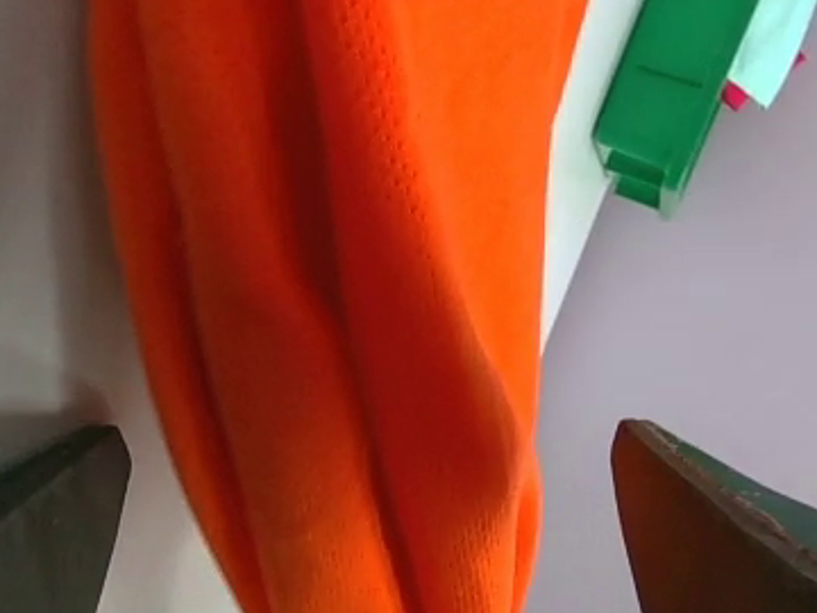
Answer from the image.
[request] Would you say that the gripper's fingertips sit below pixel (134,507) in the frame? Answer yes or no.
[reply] No.
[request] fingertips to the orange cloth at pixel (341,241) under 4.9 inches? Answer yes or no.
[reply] Yes.
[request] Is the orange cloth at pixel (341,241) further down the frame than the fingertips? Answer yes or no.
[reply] No.
